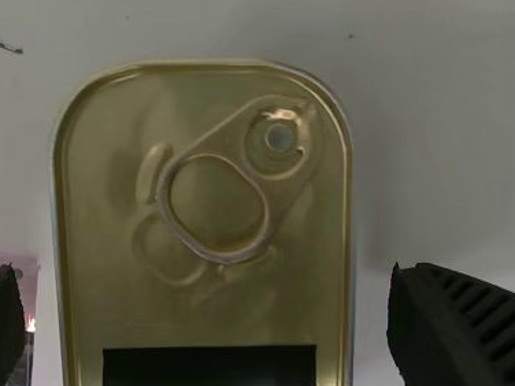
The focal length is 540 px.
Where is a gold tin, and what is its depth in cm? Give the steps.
Location: (203, 315)
Edges: (60, 315), (350, 310)
Size in the image = √((350 - 60)² + (315 - 310)²) = 290 px
Actual size ≈ 5.9 cm
Depth = focal length · actual size / size in the image = 540 · 5.9 / 290 = 11.0 cm
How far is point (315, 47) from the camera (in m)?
0.143
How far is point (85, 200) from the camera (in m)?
0.106
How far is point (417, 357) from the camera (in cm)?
9.9
